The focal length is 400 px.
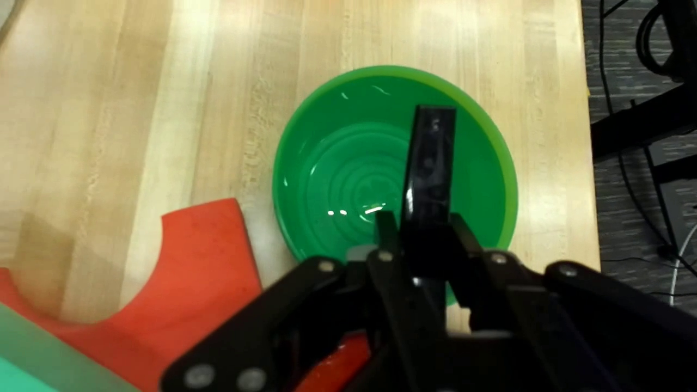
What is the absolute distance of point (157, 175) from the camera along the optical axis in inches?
8.87

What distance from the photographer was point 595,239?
0.266 m

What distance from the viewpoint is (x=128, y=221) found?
218 millimetres

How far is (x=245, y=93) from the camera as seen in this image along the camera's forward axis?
244mm

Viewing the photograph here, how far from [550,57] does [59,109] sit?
1.046 feet

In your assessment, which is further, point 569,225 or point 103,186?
point 569,225

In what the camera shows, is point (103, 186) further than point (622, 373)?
Yes

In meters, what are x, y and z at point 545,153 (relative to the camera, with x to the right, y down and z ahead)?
(0.134, -0.029, 0.272)

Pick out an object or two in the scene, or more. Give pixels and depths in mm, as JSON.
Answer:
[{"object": "green bowl", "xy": [354, 157], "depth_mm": 234}]

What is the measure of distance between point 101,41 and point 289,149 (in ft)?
0.462

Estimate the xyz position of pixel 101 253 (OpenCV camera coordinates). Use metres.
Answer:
(-0.132, 0.031, 0.212)

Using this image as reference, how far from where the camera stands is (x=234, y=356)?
8.4 cm

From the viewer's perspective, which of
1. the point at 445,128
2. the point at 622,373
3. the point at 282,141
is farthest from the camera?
the point at 282,141

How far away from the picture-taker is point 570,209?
0.268 m

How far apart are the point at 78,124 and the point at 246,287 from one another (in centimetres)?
13.8

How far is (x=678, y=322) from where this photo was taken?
0.098m

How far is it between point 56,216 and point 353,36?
0.204 meters

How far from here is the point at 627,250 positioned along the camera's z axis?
1429 millimetres
